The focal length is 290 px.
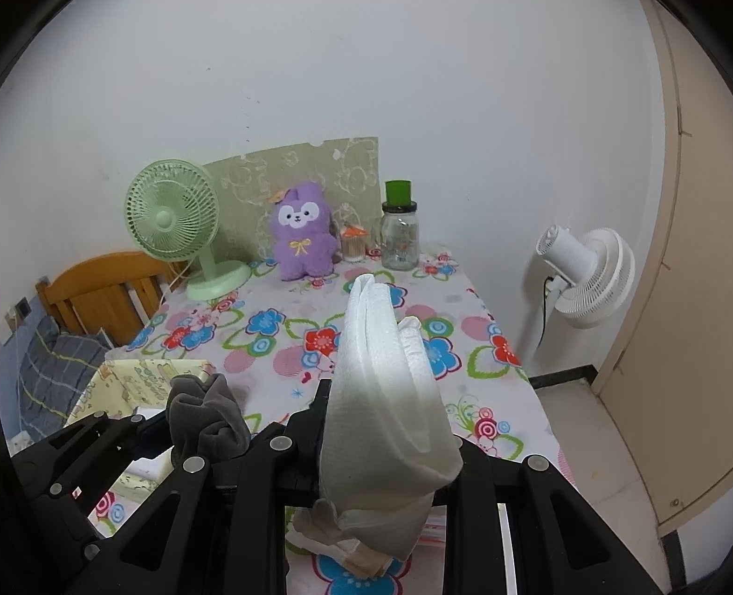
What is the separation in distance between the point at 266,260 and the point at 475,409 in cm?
61.6

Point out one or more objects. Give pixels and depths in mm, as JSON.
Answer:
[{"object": "pouch", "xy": [203, 420], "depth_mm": 93}, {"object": "white fan", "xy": [586, 275], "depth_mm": 565}, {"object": "folded white cloth", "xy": [380, 393], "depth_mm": 61}]

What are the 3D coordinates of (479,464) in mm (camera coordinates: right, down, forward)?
(32, 46, 66)

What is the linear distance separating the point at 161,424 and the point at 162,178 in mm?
491

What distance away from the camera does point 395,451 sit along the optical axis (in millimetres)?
56

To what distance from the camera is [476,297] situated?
507mm

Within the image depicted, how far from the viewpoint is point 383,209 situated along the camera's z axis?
0.56 meters

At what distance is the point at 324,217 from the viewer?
1.994ft

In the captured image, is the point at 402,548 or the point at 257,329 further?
the point at 257,329

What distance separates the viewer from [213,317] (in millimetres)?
512

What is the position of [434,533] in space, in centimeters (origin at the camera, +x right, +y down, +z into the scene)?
(5.5, 18.6, 16.6)

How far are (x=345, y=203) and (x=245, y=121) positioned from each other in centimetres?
32.9

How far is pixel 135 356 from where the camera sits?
418 mm

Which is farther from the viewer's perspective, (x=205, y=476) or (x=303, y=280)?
(x=303, y=280)

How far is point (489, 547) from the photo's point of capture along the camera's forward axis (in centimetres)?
3.7

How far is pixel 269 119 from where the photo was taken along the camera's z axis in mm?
547

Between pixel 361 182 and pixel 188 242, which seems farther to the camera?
pixel 361 182

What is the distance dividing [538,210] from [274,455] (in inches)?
33.59
